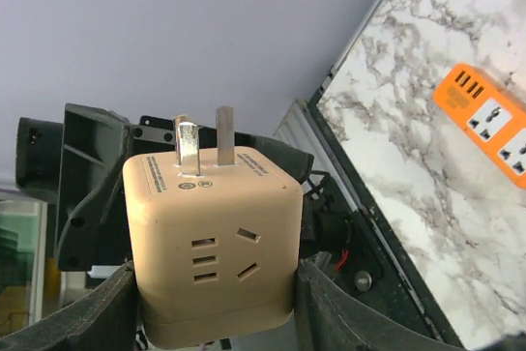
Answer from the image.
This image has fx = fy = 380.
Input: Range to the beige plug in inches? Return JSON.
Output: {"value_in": 4.4}
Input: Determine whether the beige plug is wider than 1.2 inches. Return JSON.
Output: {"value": true}
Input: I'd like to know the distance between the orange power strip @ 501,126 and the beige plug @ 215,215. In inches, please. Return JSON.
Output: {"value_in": 15.1}
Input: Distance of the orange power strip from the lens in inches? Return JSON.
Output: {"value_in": 14.7}
